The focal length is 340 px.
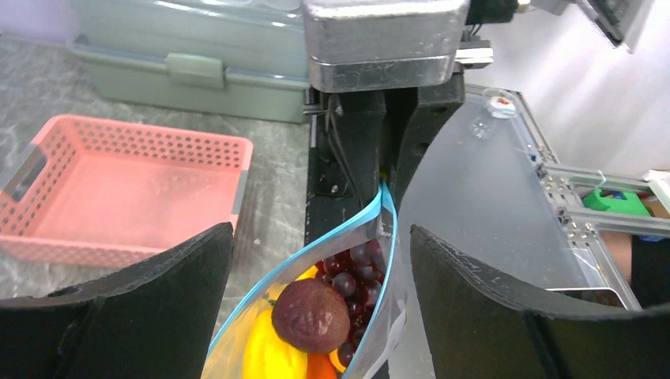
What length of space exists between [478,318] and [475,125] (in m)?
0.83

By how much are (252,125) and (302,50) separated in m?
0.18

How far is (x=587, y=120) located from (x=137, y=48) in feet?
4.29

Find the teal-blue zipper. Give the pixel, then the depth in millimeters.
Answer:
(366, 212), 200 millimeters

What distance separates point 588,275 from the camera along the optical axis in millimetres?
610

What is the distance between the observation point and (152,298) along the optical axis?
0.08 meters

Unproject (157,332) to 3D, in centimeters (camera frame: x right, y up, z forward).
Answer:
(-4.5, -3.6, 8.7)

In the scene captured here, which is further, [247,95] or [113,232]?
[247,95]

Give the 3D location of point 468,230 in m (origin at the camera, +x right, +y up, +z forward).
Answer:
(0.244, -0.072, 0.620)

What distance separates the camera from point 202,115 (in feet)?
2.21

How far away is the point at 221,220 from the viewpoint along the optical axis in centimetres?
54.0

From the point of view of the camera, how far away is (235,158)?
1.878 ft

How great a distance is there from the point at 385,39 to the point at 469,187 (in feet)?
2.16

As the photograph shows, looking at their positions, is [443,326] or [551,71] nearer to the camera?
[443,326]

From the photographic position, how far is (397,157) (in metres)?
0.18

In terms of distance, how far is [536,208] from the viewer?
0.69 meters

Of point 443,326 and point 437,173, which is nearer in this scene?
point 443,326

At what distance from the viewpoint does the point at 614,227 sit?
27.38 inches

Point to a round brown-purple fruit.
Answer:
(310, 315)
